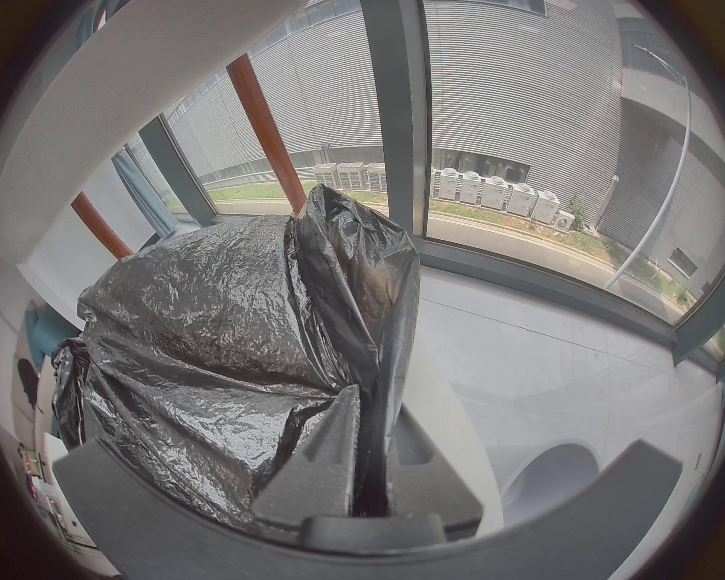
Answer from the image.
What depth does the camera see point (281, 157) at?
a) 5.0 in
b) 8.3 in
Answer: b) 8.3 in
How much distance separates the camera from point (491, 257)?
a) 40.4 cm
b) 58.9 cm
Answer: b) 58.9 cm
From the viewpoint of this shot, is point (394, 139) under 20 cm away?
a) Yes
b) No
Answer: b) No
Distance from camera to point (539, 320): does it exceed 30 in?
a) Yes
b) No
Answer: b) No
